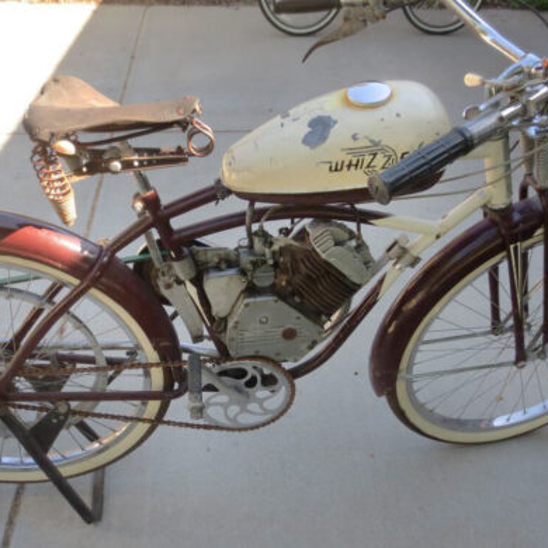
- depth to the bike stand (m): 1.55
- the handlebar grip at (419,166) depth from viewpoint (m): 1.05
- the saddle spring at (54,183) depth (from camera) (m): 1.28
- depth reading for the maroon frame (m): 1.38
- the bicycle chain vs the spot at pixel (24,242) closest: spot at pixel (24,242)
